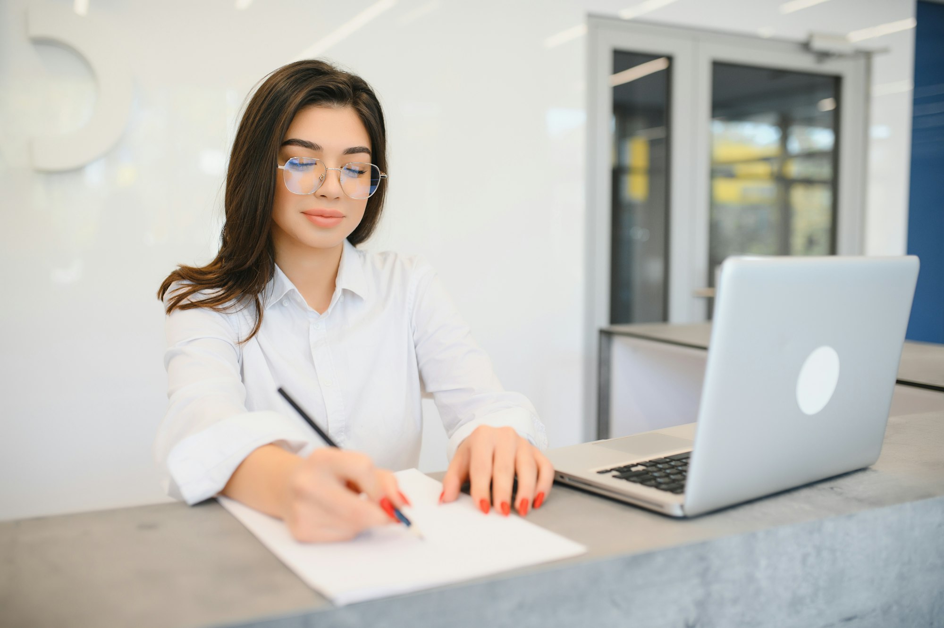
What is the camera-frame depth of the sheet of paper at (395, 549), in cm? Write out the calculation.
Edge pixels: (218, 499), (584, 549)
Actual size parallel to the image plane ~ 35.1 cm
Size in the image = sqrt((584 - 218)**2 + (549 - 499)**2) = 369 px
Focal length ~ 730 px
Depth = focal length * actual size / size in the image = 730 * 35.1 / 369 = 69.4 cm
